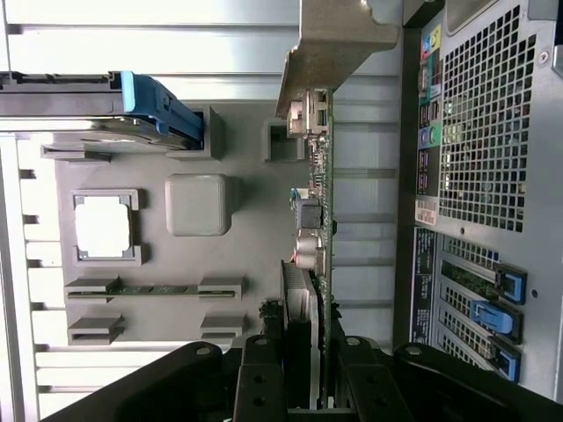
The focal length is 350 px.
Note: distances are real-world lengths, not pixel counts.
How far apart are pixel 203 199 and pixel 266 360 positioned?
0.280 feet

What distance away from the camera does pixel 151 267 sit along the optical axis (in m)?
0.303

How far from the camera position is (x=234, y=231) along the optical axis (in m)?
0.301

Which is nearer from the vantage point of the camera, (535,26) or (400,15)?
(535,26)

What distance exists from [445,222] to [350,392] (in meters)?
0.190

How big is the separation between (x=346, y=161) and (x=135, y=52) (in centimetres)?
20.2

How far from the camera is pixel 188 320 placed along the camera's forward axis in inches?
12.12

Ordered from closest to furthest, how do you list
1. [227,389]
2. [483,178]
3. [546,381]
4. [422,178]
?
[227,389]
[546,381]
[483,178]
[422,178]

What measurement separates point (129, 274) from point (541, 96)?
30.9 centimetres

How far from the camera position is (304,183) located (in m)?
0.299

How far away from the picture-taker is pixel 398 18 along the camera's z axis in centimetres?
28.5

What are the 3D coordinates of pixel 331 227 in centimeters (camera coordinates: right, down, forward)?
(1.9, 0.5, 13.1)

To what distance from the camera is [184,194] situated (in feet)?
0.517

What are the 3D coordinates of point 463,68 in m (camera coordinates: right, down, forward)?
(0.115, -0.093, 0.216)

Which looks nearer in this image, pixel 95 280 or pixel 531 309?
pixel 531 309

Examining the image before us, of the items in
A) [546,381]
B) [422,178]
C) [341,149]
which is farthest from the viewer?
[341,149]

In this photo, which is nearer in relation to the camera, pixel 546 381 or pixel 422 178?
pixel 546 381

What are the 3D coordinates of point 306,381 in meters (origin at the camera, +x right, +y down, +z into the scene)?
(0.009, 0.058, 0.120)

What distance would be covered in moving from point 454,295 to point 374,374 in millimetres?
213

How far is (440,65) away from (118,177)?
267 millimetres

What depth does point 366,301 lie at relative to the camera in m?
0.315

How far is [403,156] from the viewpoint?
285 mm

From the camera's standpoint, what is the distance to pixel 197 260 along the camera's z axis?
0.303 m
